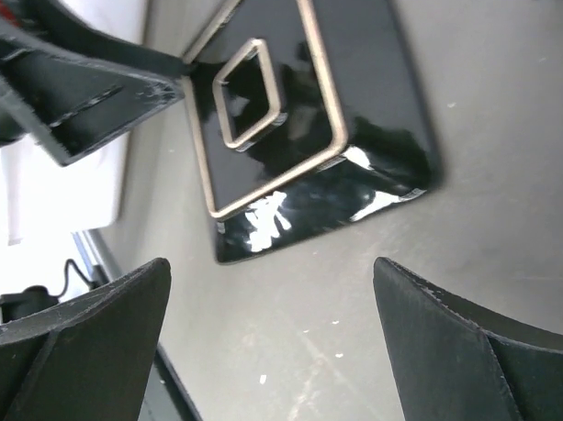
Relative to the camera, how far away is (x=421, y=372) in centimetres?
9.9

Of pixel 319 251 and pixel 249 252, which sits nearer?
pixel 319 251

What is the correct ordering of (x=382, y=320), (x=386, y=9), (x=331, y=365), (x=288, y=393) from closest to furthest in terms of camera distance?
(x=382, y=320) → (x=386, y=9) → (x=331, y=365) → (x=288, y=393)

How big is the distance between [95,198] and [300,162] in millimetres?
358

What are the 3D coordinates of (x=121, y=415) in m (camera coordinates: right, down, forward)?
(-0.046, 0.059, 0.101)

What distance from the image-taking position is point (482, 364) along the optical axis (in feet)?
0.230

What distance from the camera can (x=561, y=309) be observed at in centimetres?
14.0

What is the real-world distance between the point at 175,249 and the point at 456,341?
35.2 centimetres

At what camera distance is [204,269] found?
0.350m

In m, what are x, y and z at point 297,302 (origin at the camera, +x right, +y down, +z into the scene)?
(0.011, 0.065, 0.253)

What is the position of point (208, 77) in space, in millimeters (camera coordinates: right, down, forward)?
(-62, -114, 309)

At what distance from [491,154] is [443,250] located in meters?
0.050

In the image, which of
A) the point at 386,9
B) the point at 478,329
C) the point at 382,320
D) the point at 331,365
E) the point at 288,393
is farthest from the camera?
the point at 288,393

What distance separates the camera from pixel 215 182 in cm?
31.9

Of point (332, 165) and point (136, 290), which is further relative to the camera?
point (332, 165)

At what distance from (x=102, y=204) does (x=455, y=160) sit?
1.513 ft

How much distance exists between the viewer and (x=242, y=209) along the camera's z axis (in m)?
0.295

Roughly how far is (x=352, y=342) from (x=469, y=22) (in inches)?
7.08

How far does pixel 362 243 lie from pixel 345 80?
96 millimetres

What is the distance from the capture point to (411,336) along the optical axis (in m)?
0.106

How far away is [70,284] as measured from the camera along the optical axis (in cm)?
60.3

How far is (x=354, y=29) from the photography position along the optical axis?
0.206 metres

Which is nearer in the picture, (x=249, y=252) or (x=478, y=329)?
(x=478, y=329)
